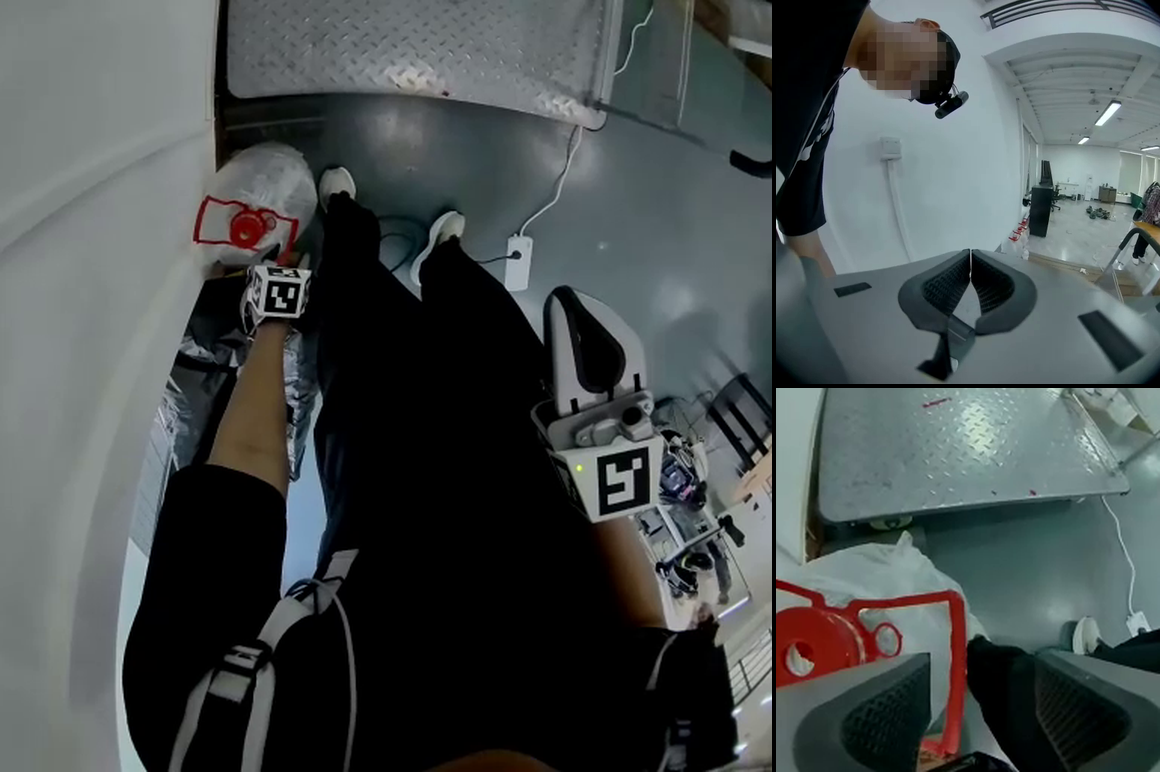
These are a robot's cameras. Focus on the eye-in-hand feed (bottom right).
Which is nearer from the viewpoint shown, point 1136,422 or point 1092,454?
point 1092,454

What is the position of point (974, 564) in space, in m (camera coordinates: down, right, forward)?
(-0.045, 0.018, 0.691)

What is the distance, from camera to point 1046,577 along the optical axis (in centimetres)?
73.9

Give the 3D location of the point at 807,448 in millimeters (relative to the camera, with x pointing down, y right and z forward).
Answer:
(-319, -418, 467)

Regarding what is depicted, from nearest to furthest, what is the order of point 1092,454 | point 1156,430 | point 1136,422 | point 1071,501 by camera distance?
point 1156,430 → point 1092,454 → point 1071,501 → point 1136,422

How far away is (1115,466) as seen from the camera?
72.6 cm

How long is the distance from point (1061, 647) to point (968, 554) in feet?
1.352

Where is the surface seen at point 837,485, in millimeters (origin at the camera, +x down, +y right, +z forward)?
(-207, -300, 463)

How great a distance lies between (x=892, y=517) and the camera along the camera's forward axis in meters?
0.494

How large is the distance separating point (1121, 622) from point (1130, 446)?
1.317 meters

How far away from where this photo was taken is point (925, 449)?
543 millimetres

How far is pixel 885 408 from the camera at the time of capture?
0.546 m

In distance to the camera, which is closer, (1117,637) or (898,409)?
(898,409)

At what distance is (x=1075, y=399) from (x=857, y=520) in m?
1.059

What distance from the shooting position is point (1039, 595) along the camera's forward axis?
2.355ft

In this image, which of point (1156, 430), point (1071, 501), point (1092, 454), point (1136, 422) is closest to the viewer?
point (1156, 430)

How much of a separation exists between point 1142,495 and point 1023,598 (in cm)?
101.3

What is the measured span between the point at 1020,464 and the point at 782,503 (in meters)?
0.602

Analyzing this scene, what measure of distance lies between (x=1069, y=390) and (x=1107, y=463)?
43.1 cm

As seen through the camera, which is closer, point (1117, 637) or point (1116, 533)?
point (1117, 637)

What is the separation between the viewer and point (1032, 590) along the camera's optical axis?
71.6 centimetres

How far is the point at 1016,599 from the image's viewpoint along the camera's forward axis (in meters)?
0.695

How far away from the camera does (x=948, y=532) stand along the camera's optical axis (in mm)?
696
